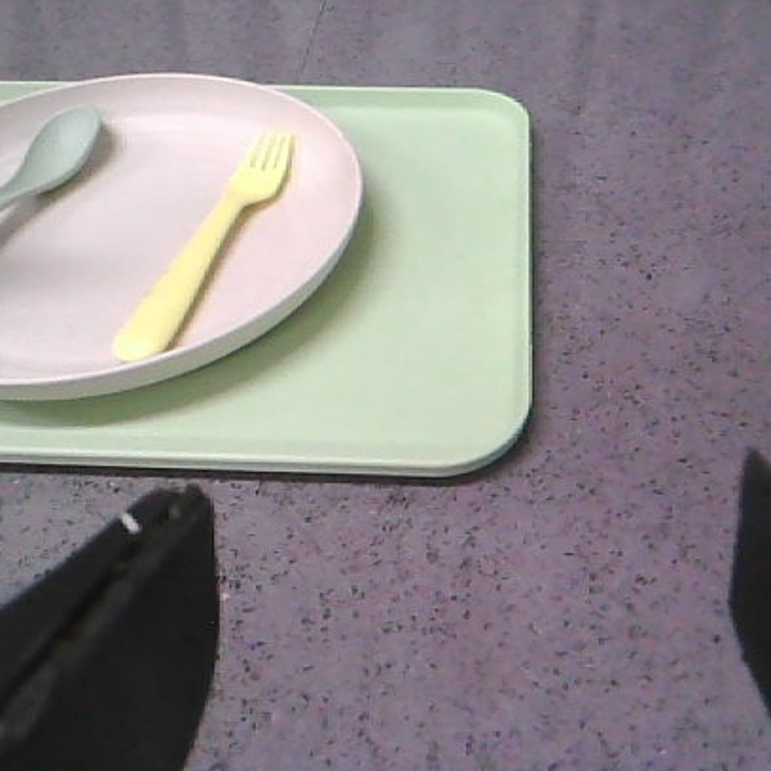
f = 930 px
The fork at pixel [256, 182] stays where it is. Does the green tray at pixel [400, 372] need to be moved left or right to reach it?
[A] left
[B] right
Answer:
[A]
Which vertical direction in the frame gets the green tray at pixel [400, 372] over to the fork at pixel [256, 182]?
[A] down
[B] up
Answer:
[B]
